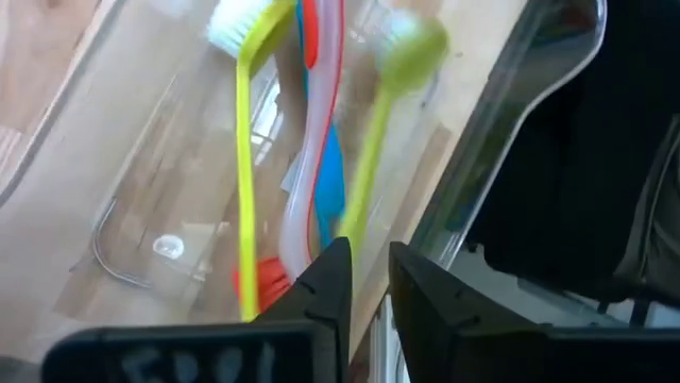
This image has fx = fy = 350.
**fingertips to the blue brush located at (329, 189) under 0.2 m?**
Yes.

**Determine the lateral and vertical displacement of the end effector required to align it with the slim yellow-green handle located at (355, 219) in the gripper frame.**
Left: 0.003 m, down: 0.036 m.

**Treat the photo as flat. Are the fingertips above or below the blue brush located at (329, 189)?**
Below.

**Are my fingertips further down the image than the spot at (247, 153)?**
Yes.

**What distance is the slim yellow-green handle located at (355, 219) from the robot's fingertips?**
0.113 m.

